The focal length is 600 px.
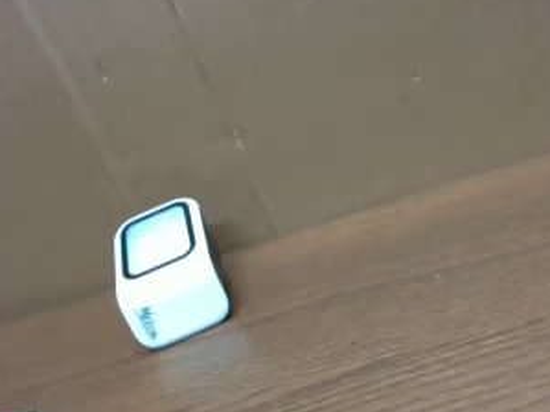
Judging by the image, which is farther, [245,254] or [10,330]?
[10,330]

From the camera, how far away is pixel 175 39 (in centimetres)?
59.7

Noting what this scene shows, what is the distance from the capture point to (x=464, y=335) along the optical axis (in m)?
0.386

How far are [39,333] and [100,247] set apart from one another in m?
0.117

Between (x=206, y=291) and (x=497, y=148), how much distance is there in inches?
12.49

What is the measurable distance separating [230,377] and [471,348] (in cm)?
18.6

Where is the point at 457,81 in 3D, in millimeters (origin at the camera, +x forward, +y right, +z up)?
(564, 176, 119)

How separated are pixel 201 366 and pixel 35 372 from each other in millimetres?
217

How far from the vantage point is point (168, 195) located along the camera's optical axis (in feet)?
2.213

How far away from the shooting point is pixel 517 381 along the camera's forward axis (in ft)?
1.081

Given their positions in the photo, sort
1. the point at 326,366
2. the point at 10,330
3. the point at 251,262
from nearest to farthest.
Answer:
the point at 326,366, the point at 251,262, the point at 10,330

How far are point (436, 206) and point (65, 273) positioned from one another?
453mm

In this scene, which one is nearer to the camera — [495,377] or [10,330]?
[495,377]

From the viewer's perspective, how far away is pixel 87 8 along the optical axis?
1.968 feet

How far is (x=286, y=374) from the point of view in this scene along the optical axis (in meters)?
0.433

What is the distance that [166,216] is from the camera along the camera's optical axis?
1.947ft

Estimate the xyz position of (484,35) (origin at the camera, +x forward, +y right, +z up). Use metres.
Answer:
(0.543, 0.195, 0.158)

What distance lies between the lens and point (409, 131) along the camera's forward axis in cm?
59.4

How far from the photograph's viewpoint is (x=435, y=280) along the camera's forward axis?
459mm

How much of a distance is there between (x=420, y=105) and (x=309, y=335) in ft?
0.852

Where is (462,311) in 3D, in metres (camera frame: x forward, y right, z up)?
(0.409, 0.133, -0.075)

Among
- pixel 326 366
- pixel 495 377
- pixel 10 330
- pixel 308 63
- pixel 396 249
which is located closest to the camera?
pixel 495 377

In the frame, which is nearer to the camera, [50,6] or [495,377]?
[495,377]
